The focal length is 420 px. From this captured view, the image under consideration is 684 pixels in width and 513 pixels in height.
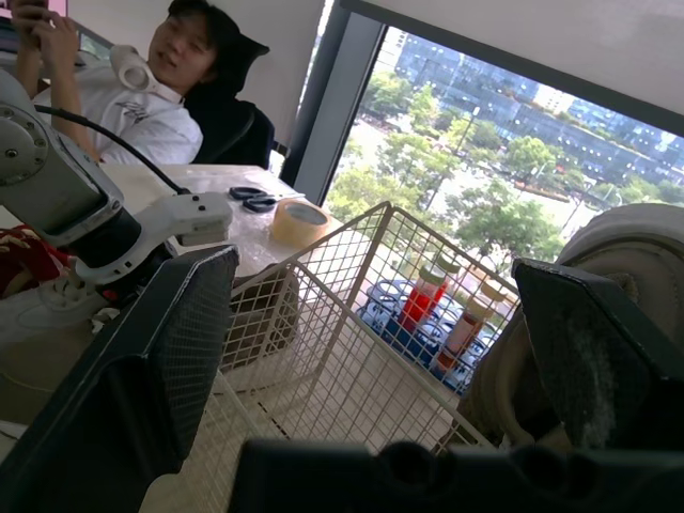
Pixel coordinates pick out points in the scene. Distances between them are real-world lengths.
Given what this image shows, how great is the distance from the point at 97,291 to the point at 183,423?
289 mm

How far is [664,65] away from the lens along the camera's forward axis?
62.2cm

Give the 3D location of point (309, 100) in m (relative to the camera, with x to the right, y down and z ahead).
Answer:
(-0.084, -0.368, 0.988)

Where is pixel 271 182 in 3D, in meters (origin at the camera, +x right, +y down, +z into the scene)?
(-0.148, -0.150, 0.849)

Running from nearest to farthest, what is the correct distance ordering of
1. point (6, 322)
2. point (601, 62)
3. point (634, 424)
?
point (634, 424) < point (6, 322) < point (601, 62)

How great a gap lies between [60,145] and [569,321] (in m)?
0.29

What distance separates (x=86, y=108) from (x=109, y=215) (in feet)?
2.53

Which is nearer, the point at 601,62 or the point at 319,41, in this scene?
the point at 601,62

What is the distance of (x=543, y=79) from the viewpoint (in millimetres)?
746

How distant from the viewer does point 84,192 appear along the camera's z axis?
263 mm

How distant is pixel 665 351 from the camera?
6.2cm

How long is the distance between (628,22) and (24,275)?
0.85 metres

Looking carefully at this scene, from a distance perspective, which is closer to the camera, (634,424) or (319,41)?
(634,424)

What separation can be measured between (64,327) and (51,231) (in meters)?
0.10

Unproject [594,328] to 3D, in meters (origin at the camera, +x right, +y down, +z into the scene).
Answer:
(0.043, 0.012, 0.071)

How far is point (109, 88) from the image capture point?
88.8cm

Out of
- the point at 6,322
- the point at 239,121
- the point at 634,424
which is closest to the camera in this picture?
the point at 634,424

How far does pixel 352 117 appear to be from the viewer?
1026mm

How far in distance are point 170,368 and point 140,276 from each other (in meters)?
0.28

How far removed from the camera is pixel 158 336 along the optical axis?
0.06m

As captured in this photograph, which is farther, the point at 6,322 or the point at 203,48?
the point at 203,48

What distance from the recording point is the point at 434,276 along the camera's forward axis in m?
0.48

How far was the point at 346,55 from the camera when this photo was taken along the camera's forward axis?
992mm
